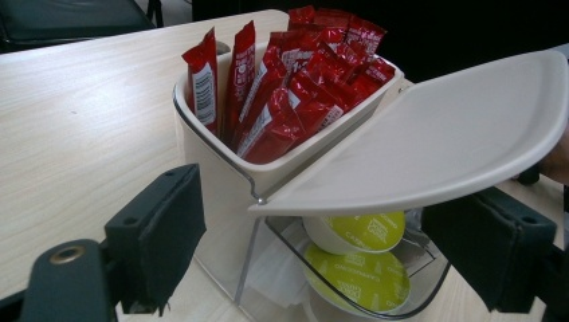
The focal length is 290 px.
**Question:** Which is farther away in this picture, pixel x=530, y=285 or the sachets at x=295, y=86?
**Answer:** sachets at x=295, y=86

